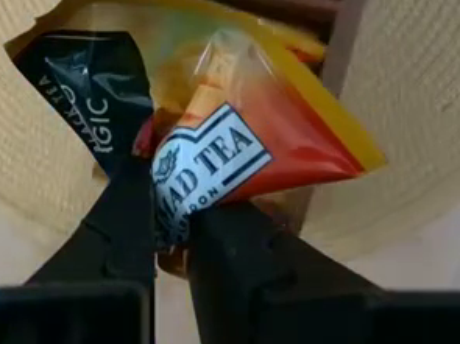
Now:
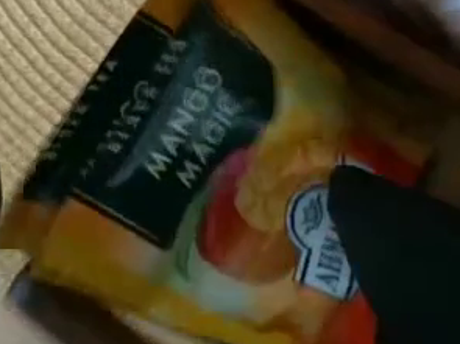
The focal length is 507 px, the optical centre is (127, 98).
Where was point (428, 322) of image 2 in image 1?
on the gripper
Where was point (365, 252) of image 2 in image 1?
on the gripper
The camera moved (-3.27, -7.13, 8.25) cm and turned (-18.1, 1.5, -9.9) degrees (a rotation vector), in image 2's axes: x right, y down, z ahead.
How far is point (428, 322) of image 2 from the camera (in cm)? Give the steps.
Same point in image 1: it moves with the camera, so can't triangulate
Depth by eye: about 7.9 cm
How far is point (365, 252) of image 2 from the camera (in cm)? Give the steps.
Same point in image 1: it moves with the camera, so can't triangulate
Depth by eye: about 9.5 cm
